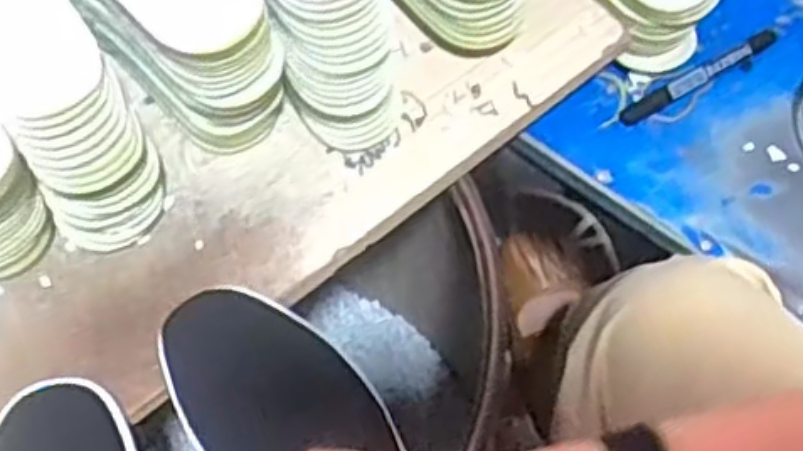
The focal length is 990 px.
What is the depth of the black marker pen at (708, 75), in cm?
74.7
